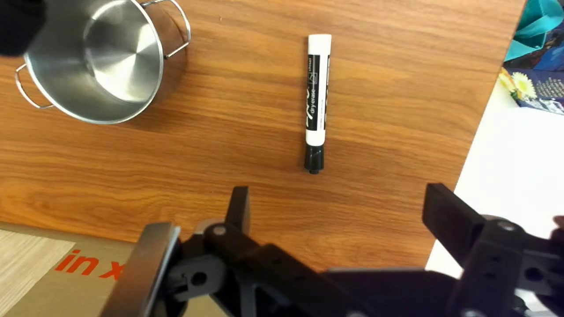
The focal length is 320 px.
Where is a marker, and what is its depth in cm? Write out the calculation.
Location: (318, 40)
Edge pixels: (314, 174), (320, 34)
Size in pixels = √((320 − 314)² + (174 − 34)²) = 140 px
Physical size ≈ 12.2 cm
Distance from the camera = focal length × physical size / size in pixels = 320 × 12.2 / 140 = 27.9 cm
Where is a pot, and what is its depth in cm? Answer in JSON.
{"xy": [100, 56], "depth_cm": 28.0}
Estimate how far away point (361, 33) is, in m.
0.28
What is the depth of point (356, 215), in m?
0.33
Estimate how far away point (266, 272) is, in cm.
8.8
